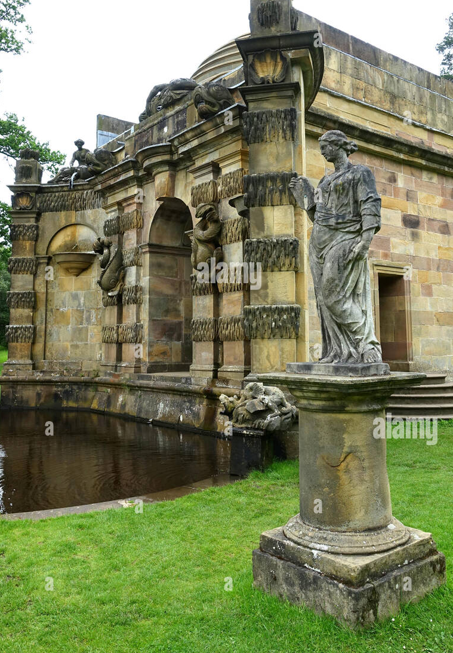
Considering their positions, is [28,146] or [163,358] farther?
[28,146]

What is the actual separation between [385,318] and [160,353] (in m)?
5.53

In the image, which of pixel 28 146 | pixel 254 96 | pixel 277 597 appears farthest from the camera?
pixel 28 146

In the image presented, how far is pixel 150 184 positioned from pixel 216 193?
3.29 m

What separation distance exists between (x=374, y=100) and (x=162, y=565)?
11021 millimetres

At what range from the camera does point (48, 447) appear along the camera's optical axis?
9.46m

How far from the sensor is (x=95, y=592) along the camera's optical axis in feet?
12.5

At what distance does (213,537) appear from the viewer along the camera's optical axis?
15.9ft

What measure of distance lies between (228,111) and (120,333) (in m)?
6.46

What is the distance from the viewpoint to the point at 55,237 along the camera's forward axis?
1611 centimetres

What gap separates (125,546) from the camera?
15.3ft

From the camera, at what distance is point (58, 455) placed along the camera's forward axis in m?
8.77

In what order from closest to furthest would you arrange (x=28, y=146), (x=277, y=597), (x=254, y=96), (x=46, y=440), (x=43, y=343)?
(x=277, y=597)
(x=254, y=96)
(x=46, y=440)
(x=43, y=343)
(x=28, y=146)

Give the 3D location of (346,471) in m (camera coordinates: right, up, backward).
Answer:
(0.82, -0.98, -3.64)

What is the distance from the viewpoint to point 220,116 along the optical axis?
9991 millimetres

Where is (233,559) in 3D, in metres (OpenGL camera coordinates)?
(0.06, -1.88, -4.36)

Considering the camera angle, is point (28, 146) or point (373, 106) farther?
point (28, 146)

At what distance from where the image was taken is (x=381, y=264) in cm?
1141

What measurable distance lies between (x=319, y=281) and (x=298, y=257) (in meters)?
4.48

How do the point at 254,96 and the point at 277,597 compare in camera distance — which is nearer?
the point at 277,597

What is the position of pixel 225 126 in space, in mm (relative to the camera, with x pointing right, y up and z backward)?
(-11, 3825, -9939)

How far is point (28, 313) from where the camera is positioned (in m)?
15.9

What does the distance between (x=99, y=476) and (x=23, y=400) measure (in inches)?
352
